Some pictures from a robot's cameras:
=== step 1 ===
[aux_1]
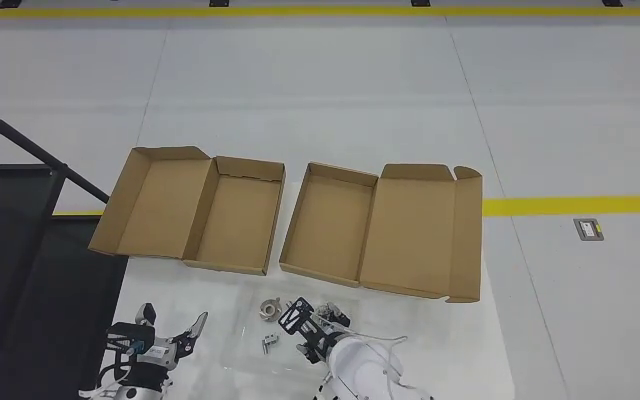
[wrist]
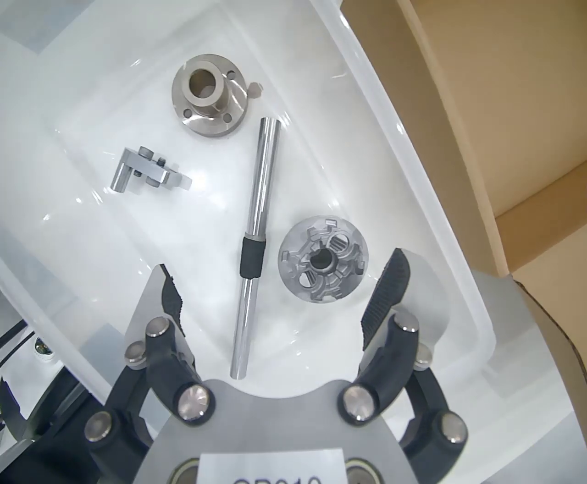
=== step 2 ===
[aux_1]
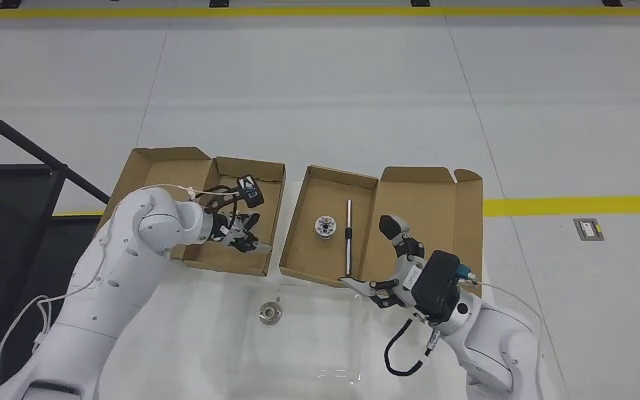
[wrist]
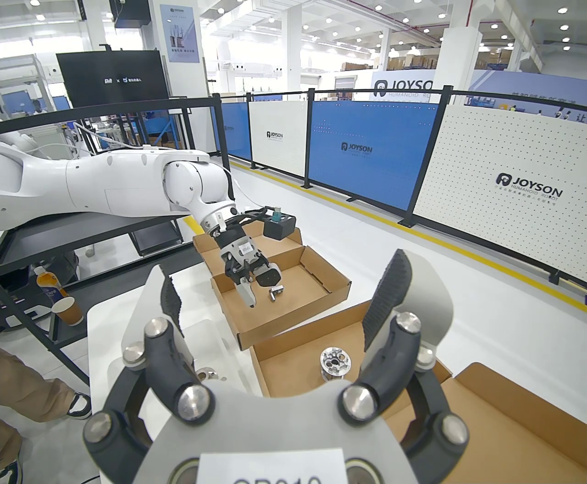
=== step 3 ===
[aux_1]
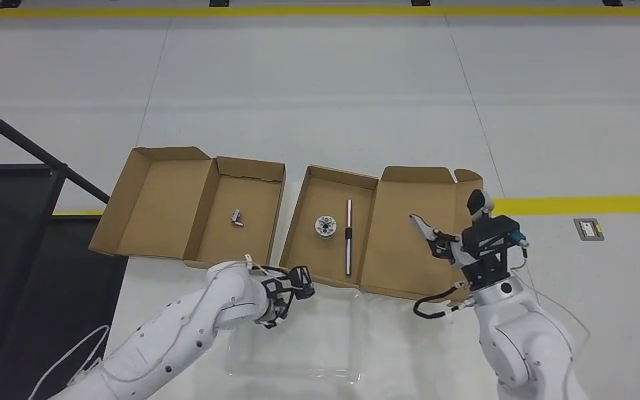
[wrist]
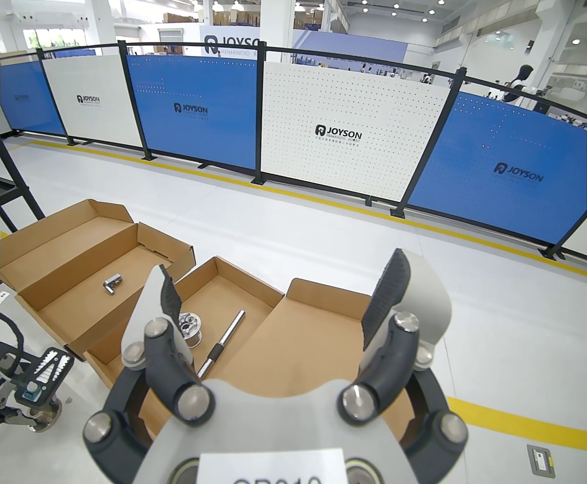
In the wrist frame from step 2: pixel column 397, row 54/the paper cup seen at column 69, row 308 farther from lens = pixel column 397, row 54
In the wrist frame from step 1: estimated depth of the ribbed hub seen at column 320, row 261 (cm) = 15.0
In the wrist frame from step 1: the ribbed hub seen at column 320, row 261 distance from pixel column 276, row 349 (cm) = 11.2
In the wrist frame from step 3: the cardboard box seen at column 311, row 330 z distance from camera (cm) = 40.7
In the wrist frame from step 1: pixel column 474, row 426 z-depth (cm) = 24.2
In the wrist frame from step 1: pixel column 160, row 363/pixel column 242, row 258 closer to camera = pixel column 160, row 363
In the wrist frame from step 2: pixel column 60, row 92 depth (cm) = 339.0
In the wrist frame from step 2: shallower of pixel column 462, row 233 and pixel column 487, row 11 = pixel column 462, row 233
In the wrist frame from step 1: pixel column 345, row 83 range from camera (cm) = 17.7
